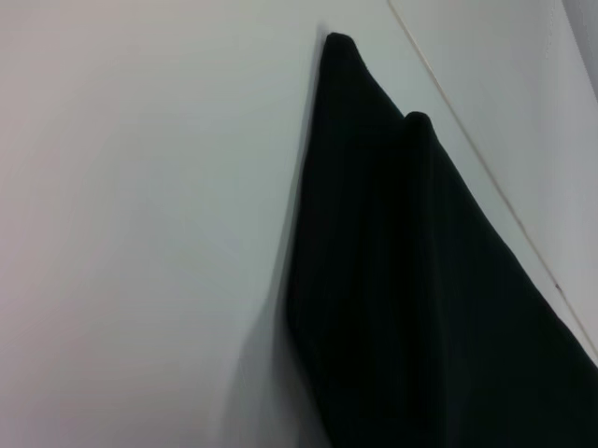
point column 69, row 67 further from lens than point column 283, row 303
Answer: no
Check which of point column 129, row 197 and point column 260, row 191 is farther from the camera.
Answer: point column 260, row 191
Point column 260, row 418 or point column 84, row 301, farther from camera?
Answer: point column 260, row 418
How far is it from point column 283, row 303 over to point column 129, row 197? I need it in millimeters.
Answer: 71
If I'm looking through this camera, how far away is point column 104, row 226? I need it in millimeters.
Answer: 148
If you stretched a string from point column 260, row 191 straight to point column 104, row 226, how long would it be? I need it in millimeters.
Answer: 67
